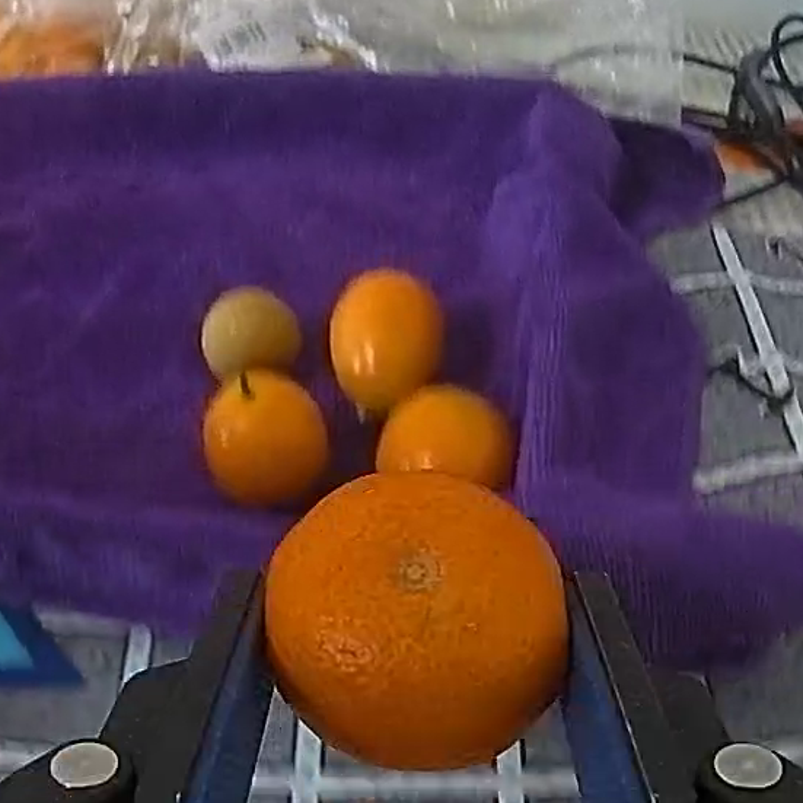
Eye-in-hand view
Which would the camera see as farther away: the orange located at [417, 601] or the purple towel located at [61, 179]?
the purple towel
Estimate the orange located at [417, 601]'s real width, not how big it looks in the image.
3.7 cm
